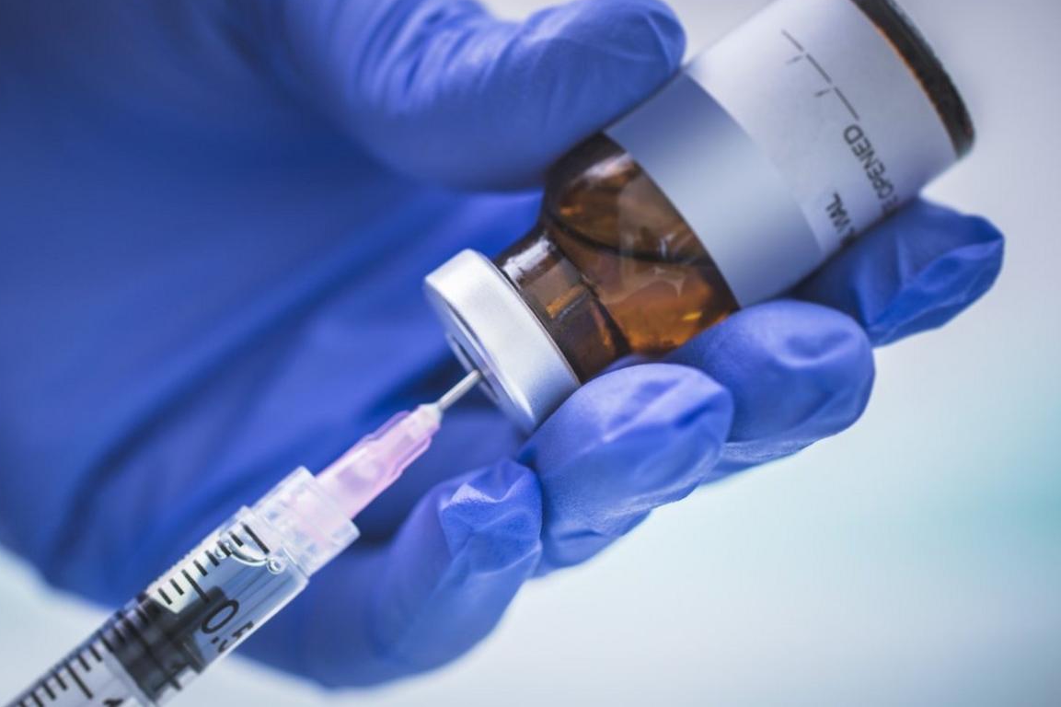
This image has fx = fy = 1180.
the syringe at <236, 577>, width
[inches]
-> 0.4 in
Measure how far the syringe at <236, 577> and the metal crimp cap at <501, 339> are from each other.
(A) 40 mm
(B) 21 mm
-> A
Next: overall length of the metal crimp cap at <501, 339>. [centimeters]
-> 1.9 cm
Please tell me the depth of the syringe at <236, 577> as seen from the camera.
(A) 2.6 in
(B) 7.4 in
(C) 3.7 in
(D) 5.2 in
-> D
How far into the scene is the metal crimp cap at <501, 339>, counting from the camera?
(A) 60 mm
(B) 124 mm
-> B
